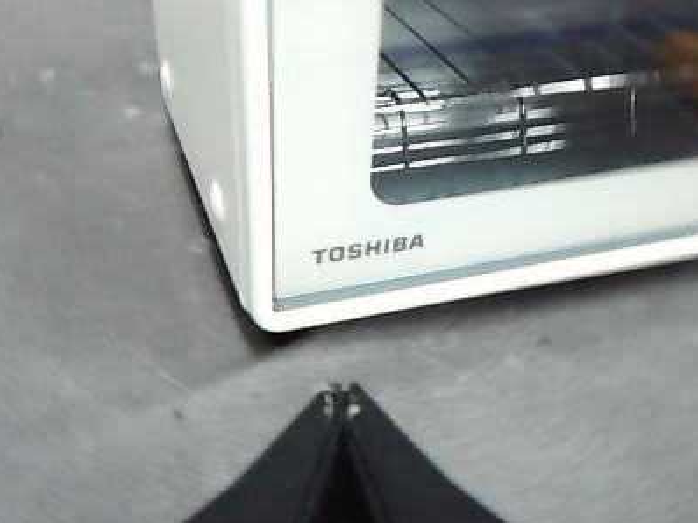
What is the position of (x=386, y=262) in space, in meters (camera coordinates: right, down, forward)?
(0.013, 0.000, 0.280)

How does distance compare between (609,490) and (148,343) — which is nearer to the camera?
(609,490)

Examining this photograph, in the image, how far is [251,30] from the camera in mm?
218

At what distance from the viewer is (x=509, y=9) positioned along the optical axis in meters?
0.240

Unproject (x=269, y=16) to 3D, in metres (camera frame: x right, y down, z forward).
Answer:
(-0.022, -0.067, 0.216)

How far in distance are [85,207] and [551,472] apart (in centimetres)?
24.9

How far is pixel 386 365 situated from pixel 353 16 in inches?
5.43

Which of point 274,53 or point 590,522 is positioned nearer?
point 274,53

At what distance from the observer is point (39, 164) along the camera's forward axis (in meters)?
0.420

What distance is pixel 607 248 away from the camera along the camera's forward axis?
0.314m

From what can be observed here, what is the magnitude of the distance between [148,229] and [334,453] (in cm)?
28.7

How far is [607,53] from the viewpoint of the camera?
0.262 m

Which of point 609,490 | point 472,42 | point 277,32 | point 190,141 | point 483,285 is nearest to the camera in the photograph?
point 277,32

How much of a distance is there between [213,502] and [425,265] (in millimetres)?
202

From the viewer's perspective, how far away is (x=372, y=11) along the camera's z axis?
0.224 metres

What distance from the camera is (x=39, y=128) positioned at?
453 mm

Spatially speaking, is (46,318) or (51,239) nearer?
(46,318)

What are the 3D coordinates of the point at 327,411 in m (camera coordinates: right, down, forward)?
(-0.003, 0.022, 0.117)

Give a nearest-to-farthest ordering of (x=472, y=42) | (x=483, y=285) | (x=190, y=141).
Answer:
(x=472, y=42) < (x=483, y=285) < (x=190, y=141)

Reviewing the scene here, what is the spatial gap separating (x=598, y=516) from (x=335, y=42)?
0.168 m

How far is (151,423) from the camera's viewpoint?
278 mm

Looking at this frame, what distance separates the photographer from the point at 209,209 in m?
0.329

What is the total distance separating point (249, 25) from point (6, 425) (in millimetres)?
161
